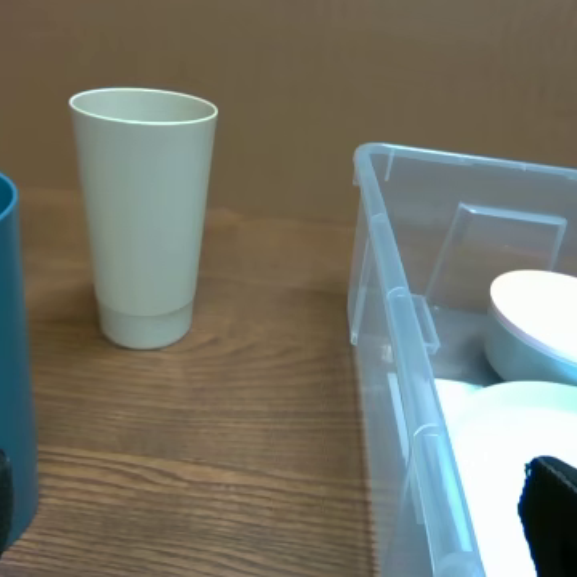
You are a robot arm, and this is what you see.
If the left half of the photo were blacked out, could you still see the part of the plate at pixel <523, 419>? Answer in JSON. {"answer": "yes"}
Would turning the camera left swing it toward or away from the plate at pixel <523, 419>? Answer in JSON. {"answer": "away from"}
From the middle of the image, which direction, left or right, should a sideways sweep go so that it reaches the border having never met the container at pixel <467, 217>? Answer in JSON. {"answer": "left"}
